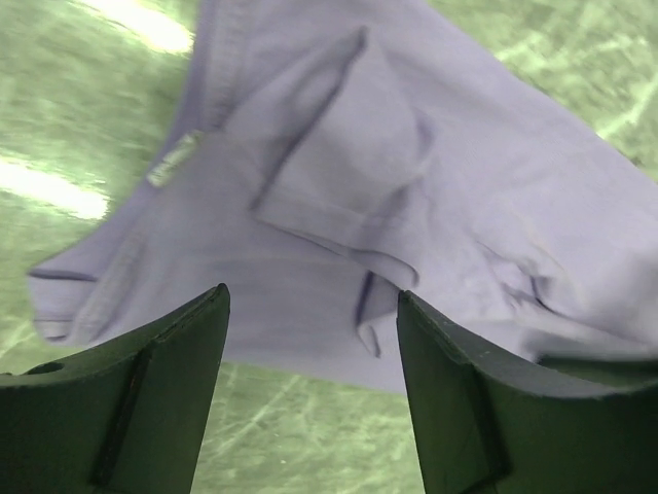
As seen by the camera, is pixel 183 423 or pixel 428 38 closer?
pixel 183 423

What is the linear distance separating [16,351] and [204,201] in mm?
113

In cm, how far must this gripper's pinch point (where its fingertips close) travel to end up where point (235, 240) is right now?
7.4

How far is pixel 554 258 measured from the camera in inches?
11.57

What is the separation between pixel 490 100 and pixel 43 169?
0.745 feet

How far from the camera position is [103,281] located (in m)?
0.190

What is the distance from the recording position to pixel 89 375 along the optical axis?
0.224 feet

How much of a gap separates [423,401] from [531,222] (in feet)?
0.674

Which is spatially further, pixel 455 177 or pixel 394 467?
pixel 394 467

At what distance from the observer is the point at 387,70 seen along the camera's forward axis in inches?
7.97

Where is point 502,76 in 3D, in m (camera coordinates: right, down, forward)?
(0.099, -0.098, 0.226)

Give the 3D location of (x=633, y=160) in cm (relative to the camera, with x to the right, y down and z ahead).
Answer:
(22.5, -6.6, 29.2)

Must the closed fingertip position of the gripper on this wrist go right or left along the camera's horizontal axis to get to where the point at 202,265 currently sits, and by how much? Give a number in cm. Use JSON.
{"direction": "left", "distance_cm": 5.8}

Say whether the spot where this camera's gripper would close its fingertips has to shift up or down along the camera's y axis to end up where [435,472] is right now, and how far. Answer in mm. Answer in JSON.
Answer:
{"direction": "down", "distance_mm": 36}

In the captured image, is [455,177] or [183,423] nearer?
[183,423]

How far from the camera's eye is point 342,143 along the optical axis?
0.205 metres

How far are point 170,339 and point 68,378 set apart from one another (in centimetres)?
3.0

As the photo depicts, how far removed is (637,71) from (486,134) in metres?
0.125

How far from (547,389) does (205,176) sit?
0.549 feet

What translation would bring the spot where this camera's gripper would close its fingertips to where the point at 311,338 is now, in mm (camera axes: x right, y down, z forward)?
(-4, 36, 96)

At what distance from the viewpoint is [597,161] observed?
276mm

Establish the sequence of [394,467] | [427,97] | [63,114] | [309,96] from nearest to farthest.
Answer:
[63,114]
[309,96]
[427,97]
[394,467]

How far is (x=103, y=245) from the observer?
184 mm

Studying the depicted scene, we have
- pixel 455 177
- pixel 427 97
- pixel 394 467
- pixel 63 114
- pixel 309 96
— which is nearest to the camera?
pixel 63 114

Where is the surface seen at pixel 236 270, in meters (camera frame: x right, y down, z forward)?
(-0.048, 0.011, 0.212)

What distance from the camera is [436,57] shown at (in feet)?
0.683

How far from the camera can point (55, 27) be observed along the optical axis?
15.1cm
